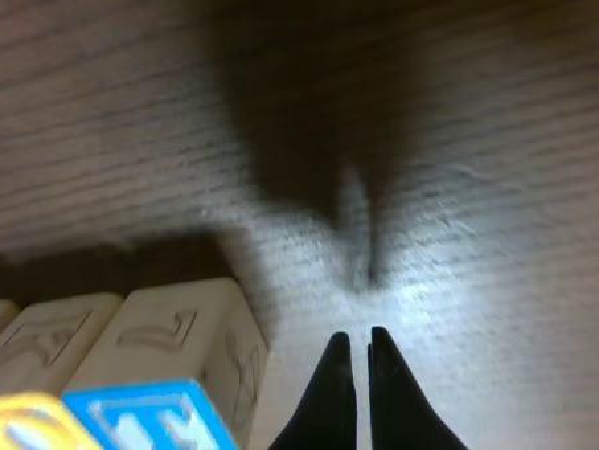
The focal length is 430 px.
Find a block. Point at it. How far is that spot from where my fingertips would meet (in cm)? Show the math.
Where the fingertips would meet: pixel (346, 367), depth ≈ 9.5 cm
Block: pixel (180, 335), depth ≈ 9.1 cm
Forward = object depth − fingertip depth = 9.1 − 9.5 = -0.4 cm
Right of the fingertips ≈ -3.5 cm
Down from the fingertips ≈ -0.8 cm
Distance = √(forward² + right² + down²) = √((-0.4)² + (-3.5)² + (-0.8)²) = 3.6 cm
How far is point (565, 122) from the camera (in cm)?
8.3
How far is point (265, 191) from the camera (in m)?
0.093
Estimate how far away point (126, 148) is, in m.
0.090
